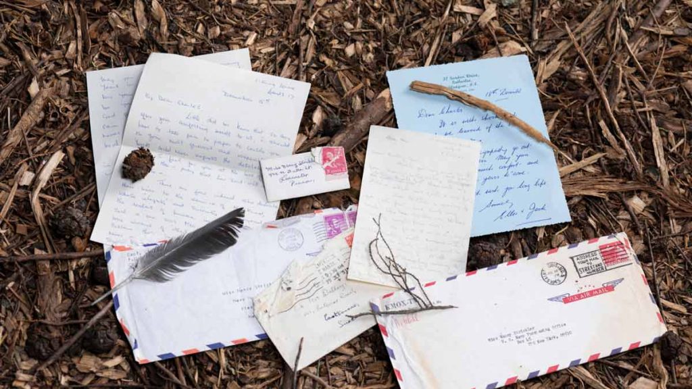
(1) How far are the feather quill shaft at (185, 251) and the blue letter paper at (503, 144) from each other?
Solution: approximately 11.2 in
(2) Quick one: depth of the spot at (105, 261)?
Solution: approximately 28.8 in
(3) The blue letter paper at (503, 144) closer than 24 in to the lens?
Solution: nope
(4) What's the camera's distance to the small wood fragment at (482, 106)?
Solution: approximately 30.4 in
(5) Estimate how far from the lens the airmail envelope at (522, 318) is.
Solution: approximately 29.0 in
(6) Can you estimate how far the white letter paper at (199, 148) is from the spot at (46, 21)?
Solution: approximately 6.6 in
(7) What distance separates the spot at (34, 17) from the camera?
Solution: approximately 29.7 in
